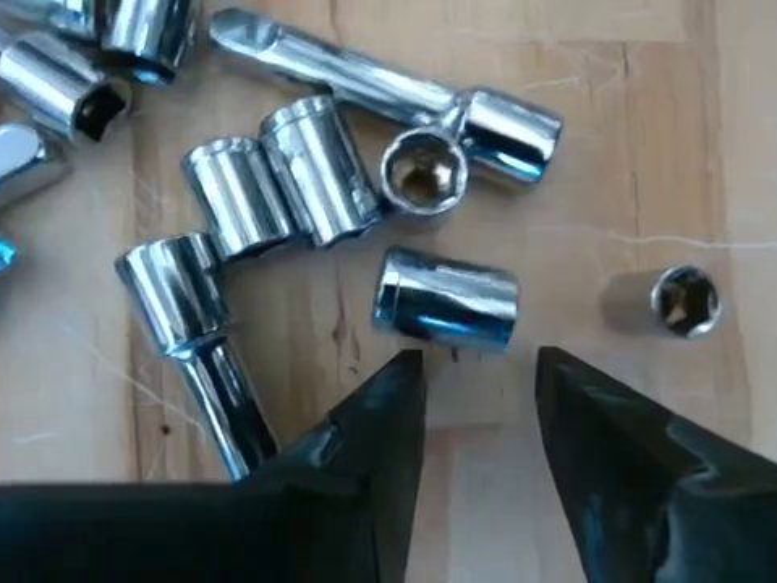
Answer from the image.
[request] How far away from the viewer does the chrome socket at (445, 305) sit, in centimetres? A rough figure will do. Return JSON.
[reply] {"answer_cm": 9}
